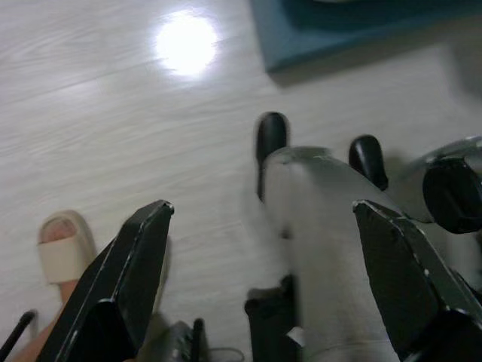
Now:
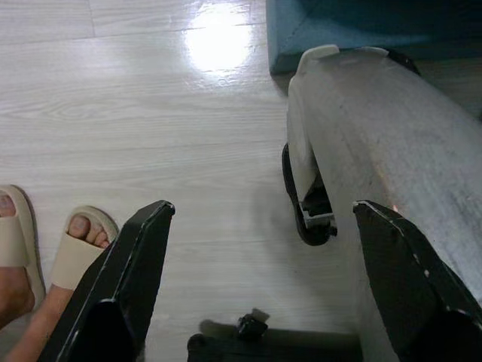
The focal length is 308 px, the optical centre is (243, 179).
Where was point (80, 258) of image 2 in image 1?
hidden
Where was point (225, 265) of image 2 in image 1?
[257, 239]
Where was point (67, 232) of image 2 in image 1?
hidden
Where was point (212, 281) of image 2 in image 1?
[250, 255]
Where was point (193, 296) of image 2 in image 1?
[238, 271]
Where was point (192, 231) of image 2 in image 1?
[225, 218]
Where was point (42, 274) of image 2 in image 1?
hidden
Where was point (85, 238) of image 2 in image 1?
hidden
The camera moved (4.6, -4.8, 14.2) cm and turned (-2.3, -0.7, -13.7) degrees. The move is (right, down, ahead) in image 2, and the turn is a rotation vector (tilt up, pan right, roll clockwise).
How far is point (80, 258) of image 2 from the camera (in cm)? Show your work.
Match in image 1: hidden, so can't triangulate
Depth by eye ≈ 55.6 cm
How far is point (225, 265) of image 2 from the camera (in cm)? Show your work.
Match in image 1: (257, 239)
Lens distortion: small
With the camera's turn undone = (257, 239) rotated by (2.3, 0.7, 13.7) degrees = (248, 228)
Disparity in y = 228 - 265 = -37 px
Pixels from centre = 228 - 179 = 49 px
Depth = (focal length · move down - pixels from centre · move ahead) / disparity = (308 · (-4.8) - 49 · 14.2) / (-37) = (-1478.4 - 695.8) / (-37) = -2174.2 / (-37) = 58.8 cm
